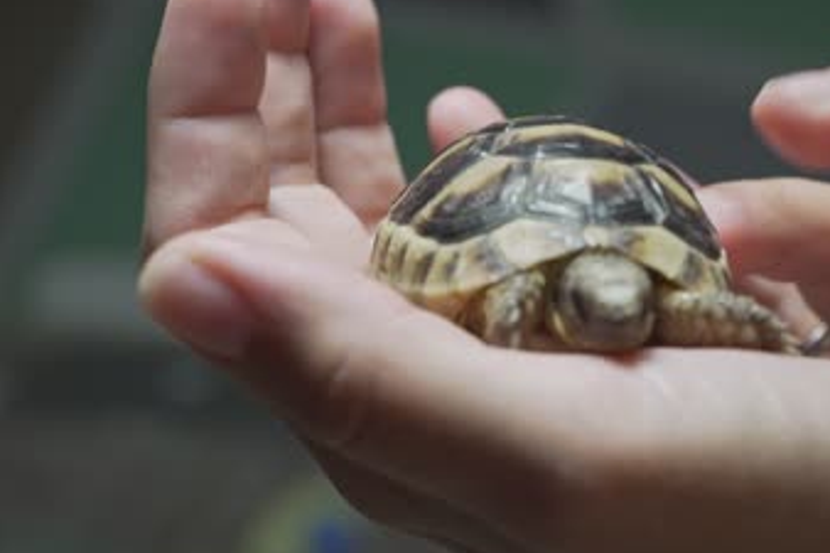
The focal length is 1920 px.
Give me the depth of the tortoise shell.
0.249 m
